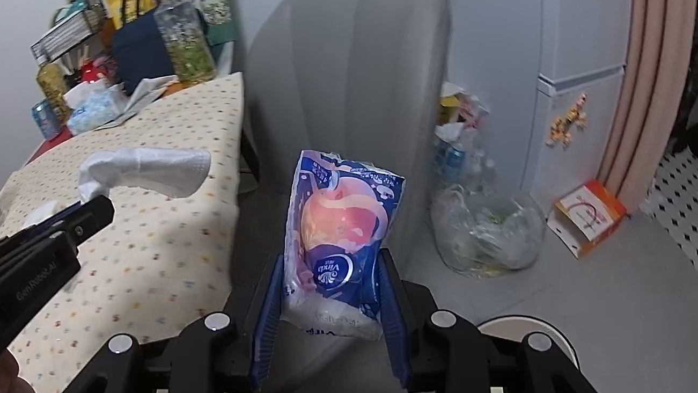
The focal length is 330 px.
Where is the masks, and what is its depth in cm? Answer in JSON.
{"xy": [150, 172], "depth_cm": 17.3}
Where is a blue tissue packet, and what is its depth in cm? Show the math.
Location: (340, 236)
Opposite edges: (285, 238), (380, 251)
Apparent span = √((380 - 285)² + (251 - 238)²) = 96 px
Actual span ≈ 3.6 cm
Depth = focal length · actual span / apparent span = 330 · 3.6 / 96 = 12.4 cm
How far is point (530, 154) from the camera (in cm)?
84.6
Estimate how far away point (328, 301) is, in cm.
10.9
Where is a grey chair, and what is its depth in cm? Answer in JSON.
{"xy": [354, 64], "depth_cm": 54.8}
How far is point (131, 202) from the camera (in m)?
0.359
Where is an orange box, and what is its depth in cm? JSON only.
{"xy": [590, 217], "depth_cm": 86.2}
